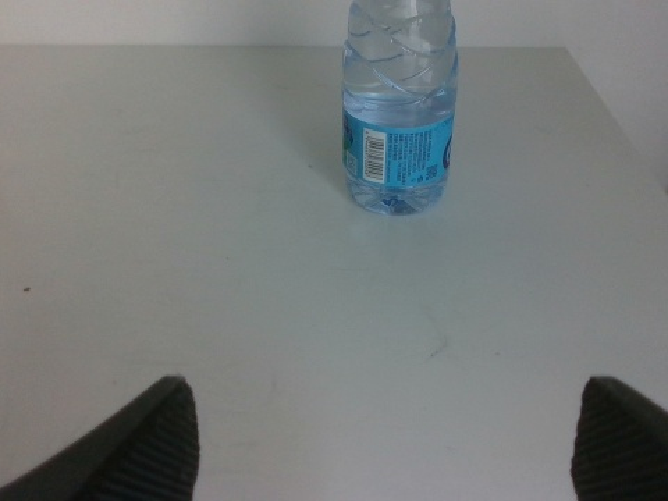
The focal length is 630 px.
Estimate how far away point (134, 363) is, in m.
0.282
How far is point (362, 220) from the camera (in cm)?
37.0
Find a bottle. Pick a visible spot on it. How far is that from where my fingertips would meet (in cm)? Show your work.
Where the fingertips would meet: pixel (390, 417), depth ≈ 11.9 cm
Bottle: pixel (401, 54), depth ≈ 32.1 cm
Forward = object depth - fingertip depth = 32.1 - 11.9 = 20.2 cm
Right of the fingertips ≈ 1.7 cm
Down from the fingertips ≈ -13.0 cm
Straight-line distance = √(forward² + right² + down²) = √(20.2² + 1.7² + (-13.0)²) = 24.1 cm
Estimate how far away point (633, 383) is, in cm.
26.9
